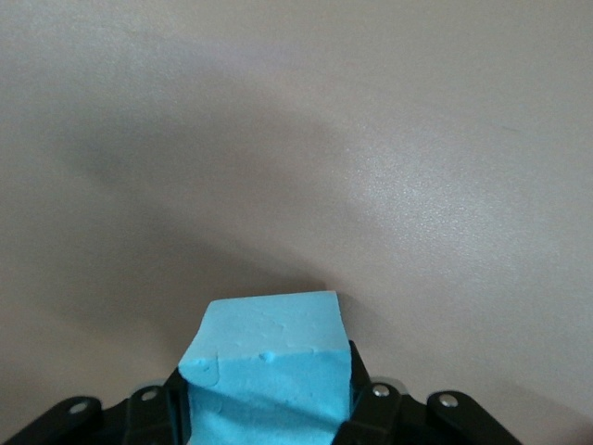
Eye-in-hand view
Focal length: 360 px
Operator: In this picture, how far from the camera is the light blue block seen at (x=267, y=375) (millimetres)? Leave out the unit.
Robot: 117
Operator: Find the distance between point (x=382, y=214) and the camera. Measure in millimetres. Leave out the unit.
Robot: 175
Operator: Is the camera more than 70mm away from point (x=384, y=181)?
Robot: yep
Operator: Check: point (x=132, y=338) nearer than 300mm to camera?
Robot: yep
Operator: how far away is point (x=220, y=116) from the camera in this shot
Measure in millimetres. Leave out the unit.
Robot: 168
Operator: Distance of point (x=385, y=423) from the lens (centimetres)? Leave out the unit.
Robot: 9.4
